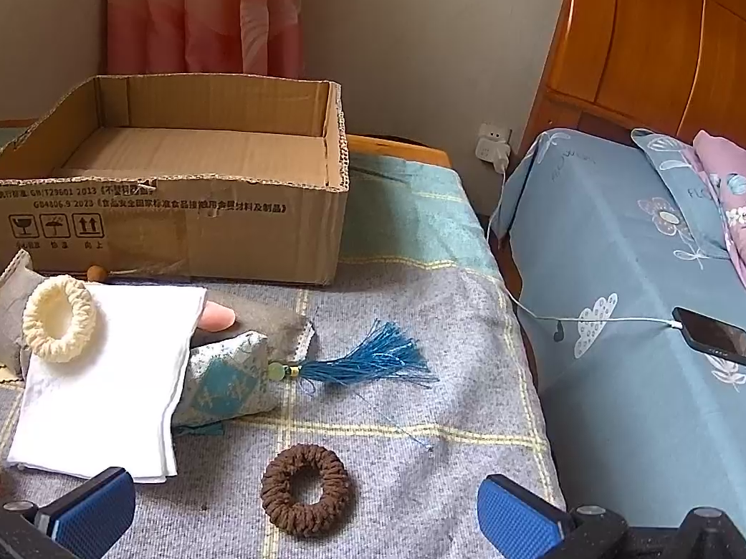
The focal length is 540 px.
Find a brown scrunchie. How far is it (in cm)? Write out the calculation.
Position in the image: (296, 518)
Endpoints: (261, 484), (349, 496)
Size in the image = √((349 - 261)² + (496 - 484)²) = 89 px
True size ≈ 4.1 cm
Distance = focal length · true size / size in the image = 540 · 4.1 / 89 = 24.9 cm
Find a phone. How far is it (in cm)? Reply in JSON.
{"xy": [714, 337], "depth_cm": 56.2}
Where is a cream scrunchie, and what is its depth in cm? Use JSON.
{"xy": [61, 308], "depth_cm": 26.5}
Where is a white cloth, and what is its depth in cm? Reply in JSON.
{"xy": [97, 411], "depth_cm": 25.2}
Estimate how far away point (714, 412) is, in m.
0.478
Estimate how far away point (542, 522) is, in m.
0.107
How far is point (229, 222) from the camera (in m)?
0.317
